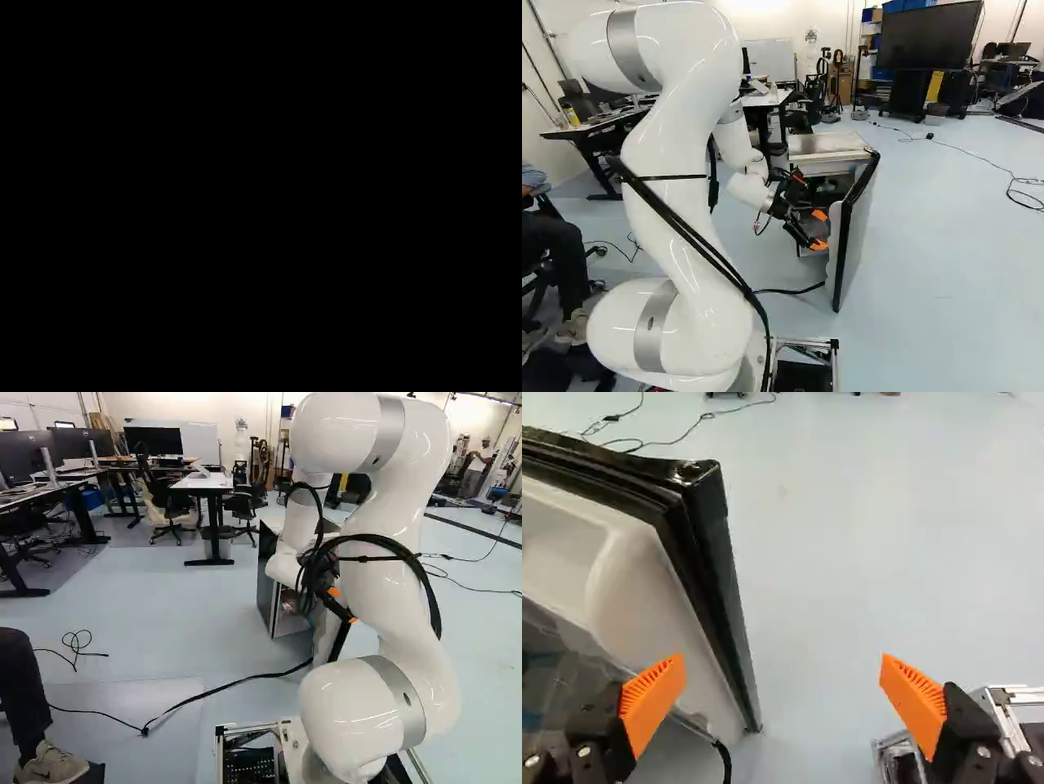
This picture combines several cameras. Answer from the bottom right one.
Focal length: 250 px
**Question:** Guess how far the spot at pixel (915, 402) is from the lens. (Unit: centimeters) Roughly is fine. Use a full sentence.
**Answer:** The spot at pixel (915, 402) is at a depth of 292 centimeters.

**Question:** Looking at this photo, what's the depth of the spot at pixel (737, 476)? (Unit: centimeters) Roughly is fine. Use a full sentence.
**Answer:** Measured from the camera, the spot at pixel (737, 476) is 176 centimeters away.

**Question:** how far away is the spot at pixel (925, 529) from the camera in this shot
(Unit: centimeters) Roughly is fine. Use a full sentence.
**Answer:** The spot at pixel (925, 529) appears at a camera distance of 149 centimeters.

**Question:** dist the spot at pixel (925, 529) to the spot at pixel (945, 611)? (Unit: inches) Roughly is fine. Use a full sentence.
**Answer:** Measured in 3D, the distance from the spot at pixel (925, 529) to the spot at pixel (945, 611) is 23 inches.

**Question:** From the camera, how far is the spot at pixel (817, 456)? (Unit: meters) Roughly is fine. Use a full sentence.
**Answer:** The range from the camera to the spot at pixel (817, 456) is 2.00 meters.

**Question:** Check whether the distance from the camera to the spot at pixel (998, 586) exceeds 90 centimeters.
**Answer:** yes

